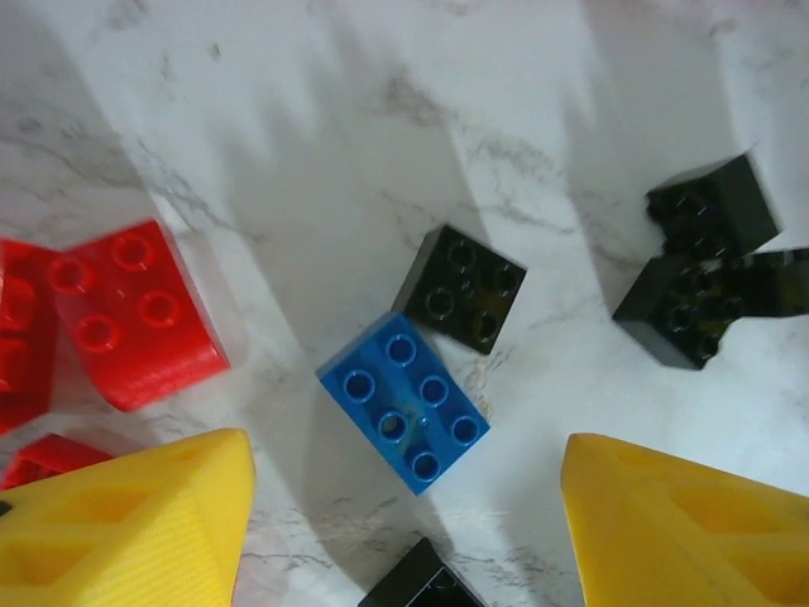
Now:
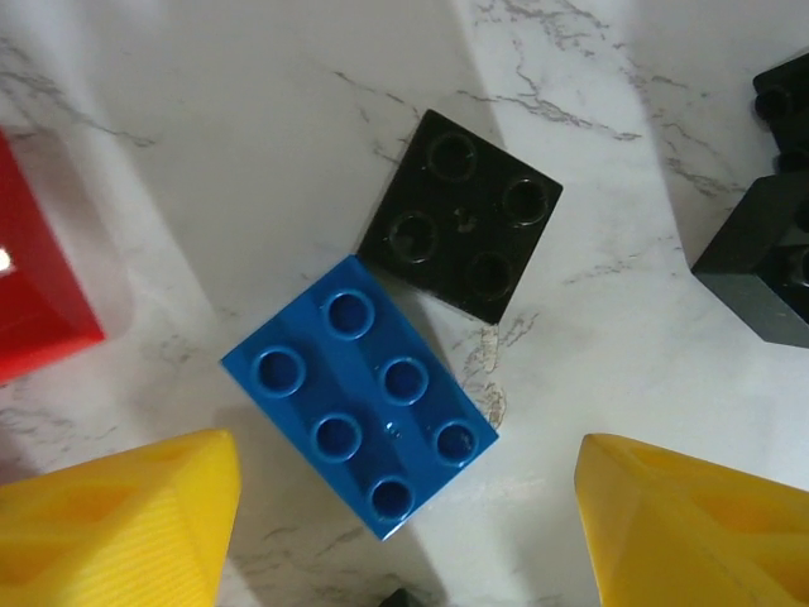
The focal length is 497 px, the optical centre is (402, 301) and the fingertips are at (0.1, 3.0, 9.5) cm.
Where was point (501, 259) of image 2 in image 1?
[491, 316]
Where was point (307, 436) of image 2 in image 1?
[374, 427]
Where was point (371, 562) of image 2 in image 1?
[402, 521]
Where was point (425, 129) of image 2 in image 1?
[444, 237]
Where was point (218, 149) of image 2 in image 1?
[305, 242]
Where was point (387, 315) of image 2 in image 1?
[422, 350]
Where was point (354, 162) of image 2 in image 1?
[392, 249]
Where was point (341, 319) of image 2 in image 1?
[396, 353]
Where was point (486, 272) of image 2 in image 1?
[481, 323]
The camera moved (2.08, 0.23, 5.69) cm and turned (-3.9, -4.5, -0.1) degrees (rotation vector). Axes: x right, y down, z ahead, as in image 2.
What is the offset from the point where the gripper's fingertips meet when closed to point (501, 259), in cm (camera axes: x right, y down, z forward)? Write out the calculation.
Match in image 1: (491, 316)
Lens distortion: small
Without the rotation = (491, 316) rotated by (3.9, 4.5, 0.1) degrees = (532, 282)
Shift in x = 532 − 501 = 31 px
Pixels from centre = 532 − 402 = 130 px
Depth = (focal length × move right − pixels from centre × move ahead) ÷ shift = (497 × 2.08 − 130 × 5.69) ÷ 31 = (1033.76 − 739.7) ÷ 31 = 294.06 ÷ 31 = 9.5 cm
Right of the camera = (x − centre x) × depth ÷ focal length = (501 − 402) × 9.5 ÷ 497 = 1.9 cm
Down from the camera = (y − centre y) × depth ÷ focal length = (259 − 301) × 9.5 ÷ 497 = -0.8 cm
From the fingertips = (right, down, depth) − fingertips = (1.9, -0.8, 9.5) − (0.1, 3.0, 9.5) = (1.8, -3.8, 0.0) cm
Between the fingers? no
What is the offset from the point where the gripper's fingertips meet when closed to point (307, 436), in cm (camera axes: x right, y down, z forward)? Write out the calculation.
Match in image 1: (374, 427)
Lens distortion: small
Without the rotation = (374, 427) rotated by (3.9, 4.5, 0.1) degrees = (413, 391)
Shift in x = 413 − 307 = 106 px
Pixels from centre = 413 − 402 = 11 px
Depth = (focal length × move right − pixels from centre × move ahead) ÷ shift = (497 × 2.08 − 11 × 5.69) ÷ 106 = (1033.76 − 62.59) ÷ 106 = 971.17 ÷ 106 = 9.2 cm
Right of the camera = (x − centre x) × depth ÷ focal length = (307 − 402) × 9.2 ÷ 497 = -1.8 cm
Down from the camera = (y − centre y) × depth ÷ focal length = (436 − 301) × 9.2 ÷ 497 = 2.5 cm
From the fingertips = (right, down, depth) − fingertips = (-1.8, 2.5, 9.2) − (0.1, 3.0, 9.5) = (-1.9, -0.5, -0.3) cm
Between the fingers? yes
